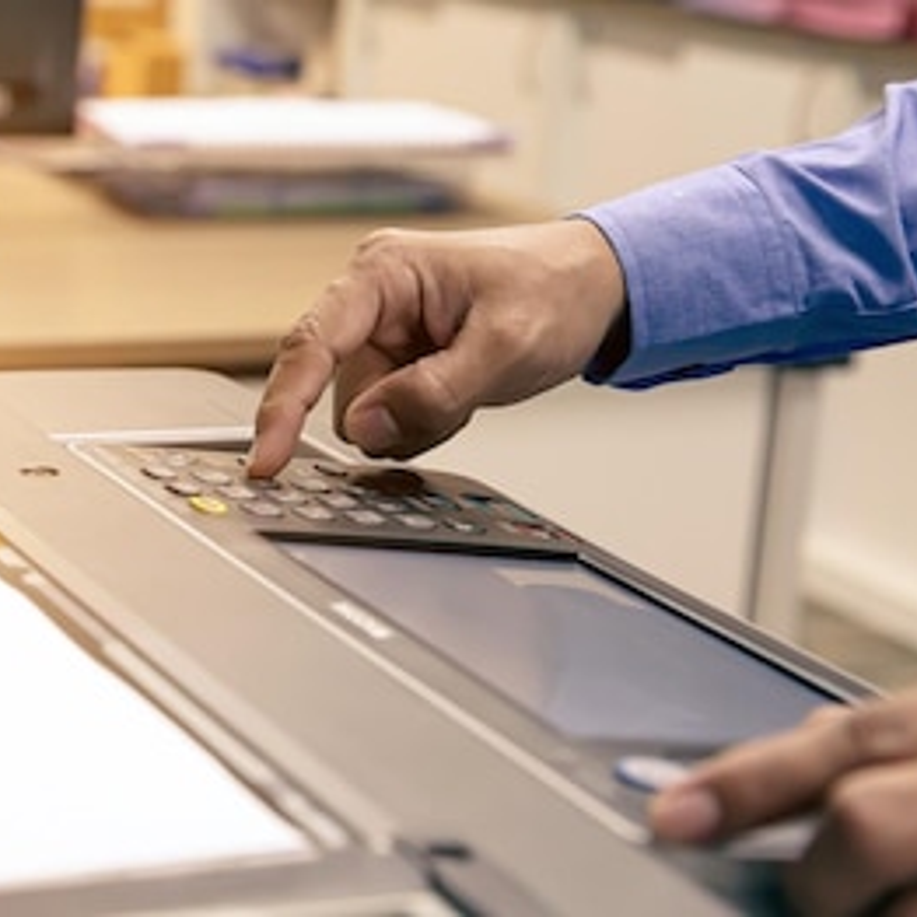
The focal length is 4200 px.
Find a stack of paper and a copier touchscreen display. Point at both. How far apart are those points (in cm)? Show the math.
Stack of paper: at (281, 155), depth: about 269.6 cm
Copier touchscreen display: at (572, 642), depth: about 142.5 cm
Difference in the image plane: about 25.8 cm
Depth difference = 269.6 - 142.5 = 127.1 cm
Straight-line distance = sqrt(difference in the image plane^2 + depth difference^2) = sqrt(25.8^2 + 127.1^2) = 129.7 cm
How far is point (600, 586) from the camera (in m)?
1.483
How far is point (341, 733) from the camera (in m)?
1.326
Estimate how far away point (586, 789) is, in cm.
130.7
